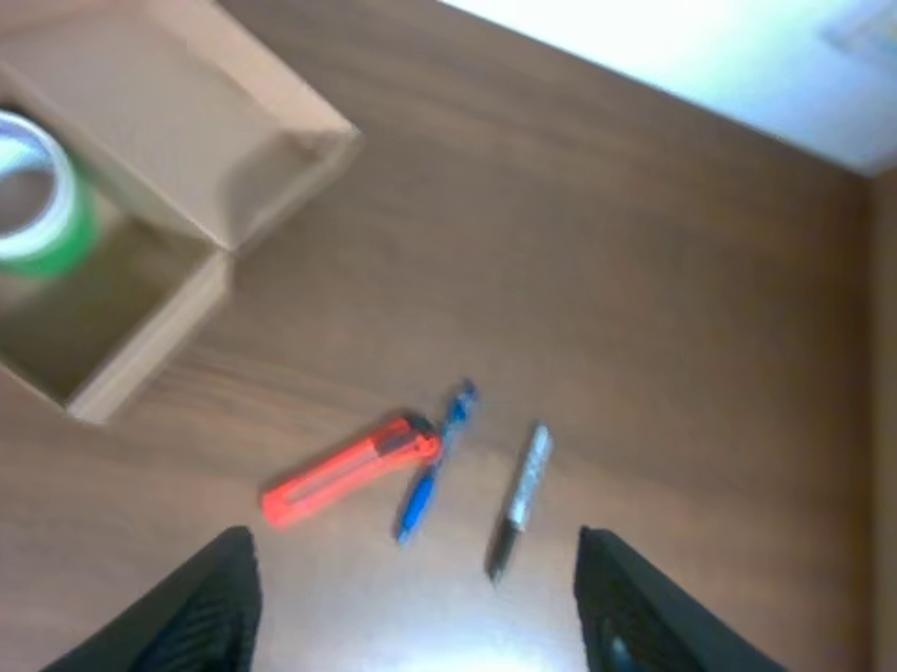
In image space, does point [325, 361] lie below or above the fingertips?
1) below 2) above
2
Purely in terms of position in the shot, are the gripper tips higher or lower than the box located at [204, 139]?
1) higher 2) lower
2
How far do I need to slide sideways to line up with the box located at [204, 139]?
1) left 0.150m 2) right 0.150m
1
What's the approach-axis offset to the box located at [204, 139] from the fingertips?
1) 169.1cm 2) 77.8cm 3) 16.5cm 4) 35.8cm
4
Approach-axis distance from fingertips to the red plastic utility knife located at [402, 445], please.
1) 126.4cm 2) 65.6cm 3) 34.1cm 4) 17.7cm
3
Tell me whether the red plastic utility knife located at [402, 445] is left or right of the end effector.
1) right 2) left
2
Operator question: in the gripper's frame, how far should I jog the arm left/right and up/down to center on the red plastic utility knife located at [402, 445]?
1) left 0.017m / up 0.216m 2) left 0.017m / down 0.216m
2
